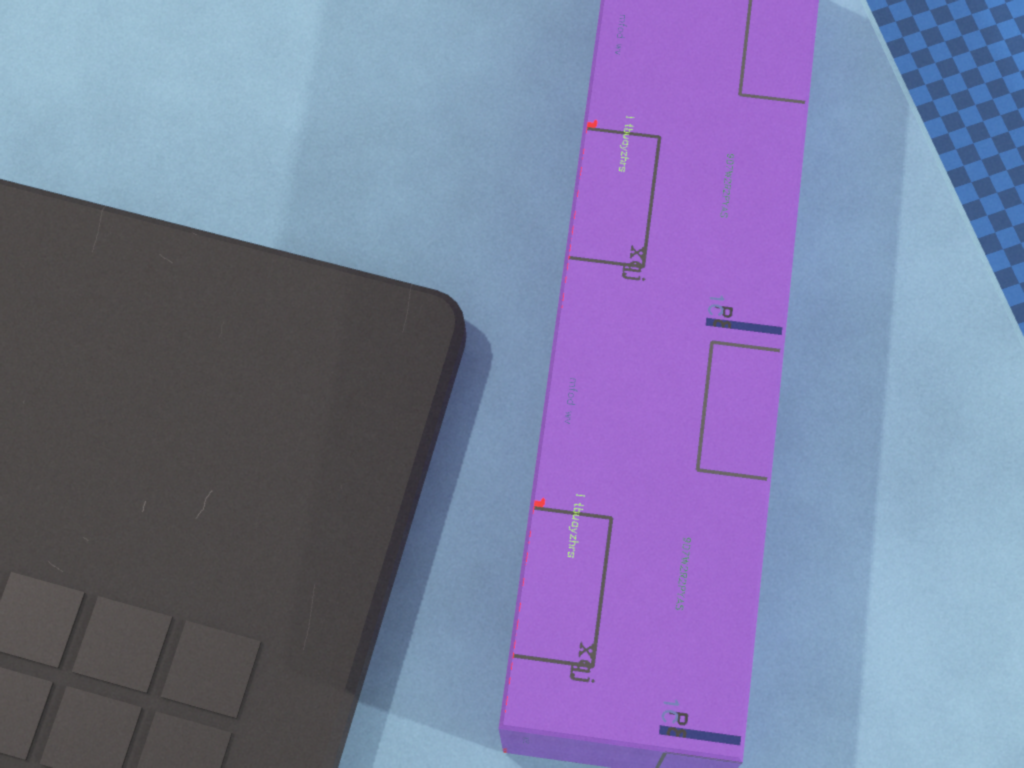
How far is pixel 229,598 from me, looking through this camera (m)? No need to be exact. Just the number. 0.37
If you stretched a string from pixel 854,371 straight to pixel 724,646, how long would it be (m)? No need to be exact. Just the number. 0.09
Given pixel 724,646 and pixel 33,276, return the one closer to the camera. pixel 724,646
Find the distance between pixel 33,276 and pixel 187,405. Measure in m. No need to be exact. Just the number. 0.05
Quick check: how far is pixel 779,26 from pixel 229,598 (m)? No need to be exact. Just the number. 0.16
